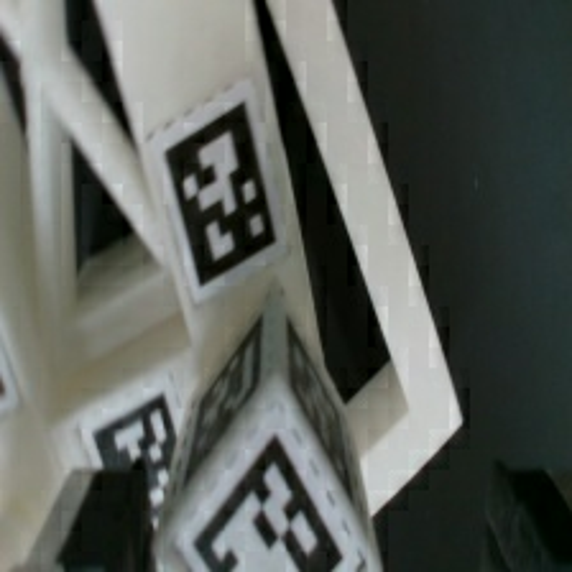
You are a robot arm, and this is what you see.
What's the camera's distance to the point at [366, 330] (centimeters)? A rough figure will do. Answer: 21cm
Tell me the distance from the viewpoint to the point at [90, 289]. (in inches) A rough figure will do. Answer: 5in
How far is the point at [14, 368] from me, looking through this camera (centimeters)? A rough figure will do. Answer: 10cm
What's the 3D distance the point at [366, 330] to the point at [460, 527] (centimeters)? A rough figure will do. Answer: 10cm
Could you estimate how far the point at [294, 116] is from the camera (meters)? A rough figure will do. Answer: 0.19m
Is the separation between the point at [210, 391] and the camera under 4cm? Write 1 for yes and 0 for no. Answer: 0
